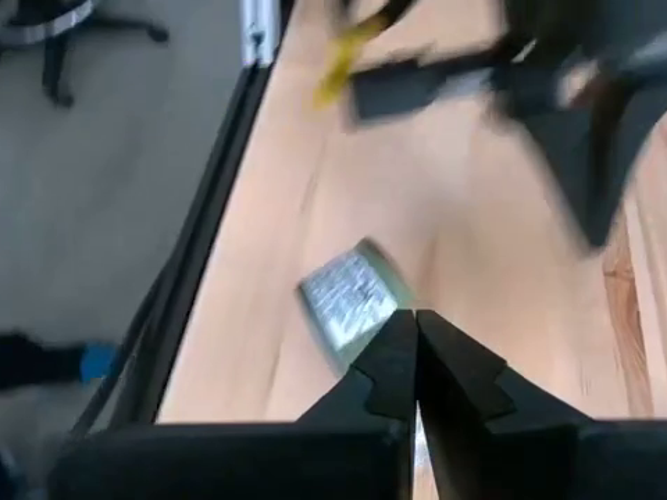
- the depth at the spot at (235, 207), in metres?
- That's 0.27 metres.
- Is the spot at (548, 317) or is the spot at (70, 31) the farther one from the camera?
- The farther one is the spot at (70, 31).
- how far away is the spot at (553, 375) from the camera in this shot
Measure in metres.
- The spot at (553, 375) sits about 0.20 metres away.
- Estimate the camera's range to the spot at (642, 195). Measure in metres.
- The depth is 0.24 metres.
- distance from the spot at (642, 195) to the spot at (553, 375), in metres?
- About 0.12 metres apart.
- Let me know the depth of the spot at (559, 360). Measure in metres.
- It's 0.20 metres away.
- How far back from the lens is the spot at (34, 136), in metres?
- About 1.52 metres from the camera.
